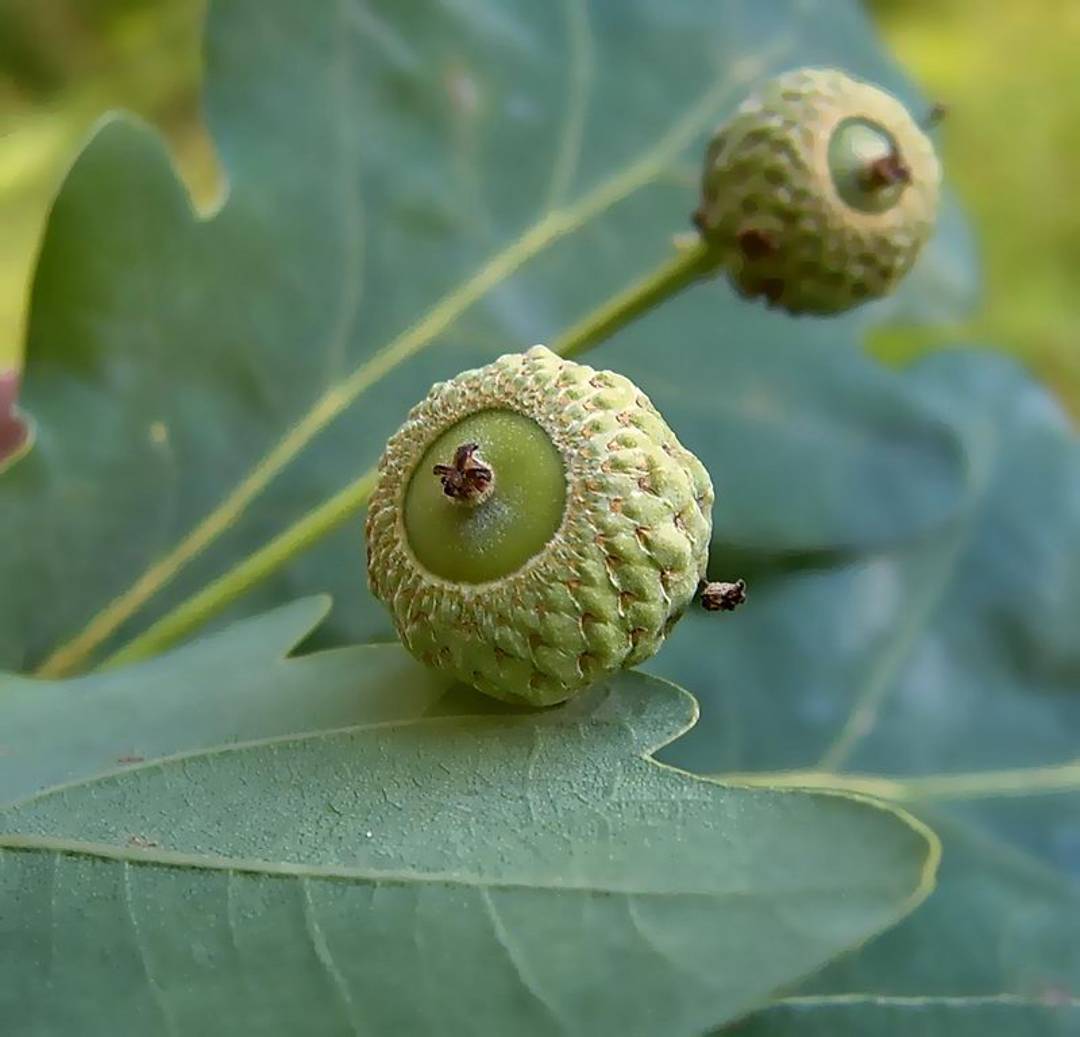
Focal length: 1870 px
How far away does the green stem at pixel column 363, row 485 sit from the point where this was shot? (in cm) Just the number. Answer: 9.1
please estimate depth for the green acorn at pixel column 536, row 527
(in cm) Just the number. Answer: 7.6
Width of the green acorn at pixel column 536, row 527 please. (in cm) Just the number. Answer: 1.4
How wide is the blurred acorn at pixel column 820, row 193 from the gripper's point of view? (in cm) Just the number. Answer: 1.1
